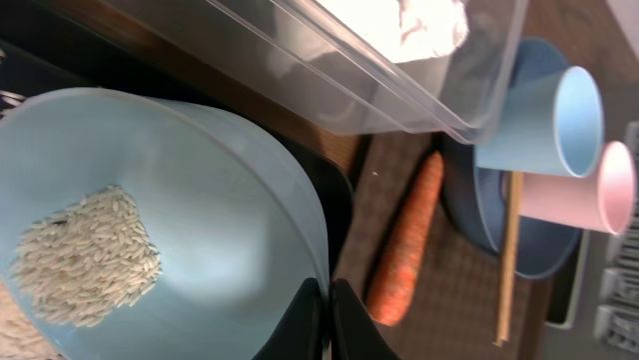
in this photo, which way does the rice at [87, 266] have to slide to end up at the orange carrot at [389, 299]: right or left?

right

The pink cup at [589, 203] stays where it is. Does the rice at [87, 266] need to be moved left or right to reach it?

right

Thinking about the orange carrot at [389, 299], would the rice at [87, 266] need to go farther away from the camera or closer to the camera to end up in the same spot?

farther

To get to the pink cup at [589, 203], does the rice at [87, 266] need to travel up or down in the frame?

up

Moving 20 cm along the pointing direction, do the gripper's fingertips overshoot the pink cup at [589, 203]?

yes

